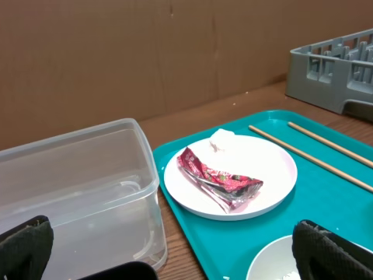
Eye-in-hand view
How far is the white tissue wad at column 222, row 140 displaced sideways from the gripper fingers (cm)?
right 7.6
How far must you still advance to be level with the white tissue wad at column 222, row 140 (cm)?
28.6
